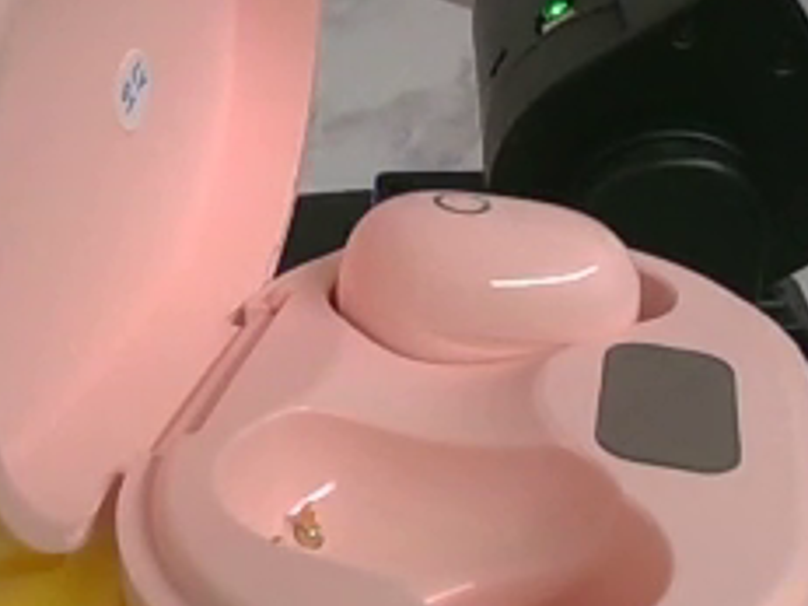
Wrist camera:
Suppose the photo is turned upside down. Does the earbud at pixel (449,274) end up nearer the top than the lid at pixel (75,29)?
yes
Seen from behind a backlit sign showing this photo, does the lid at pixel (75,29) appear to the right or left of the earbud at pixel (449,274)?
right
If a person described the lid at pixel (75,29) as being to the left of the earbud at pixel (449,274) here, did they get it right?
yes
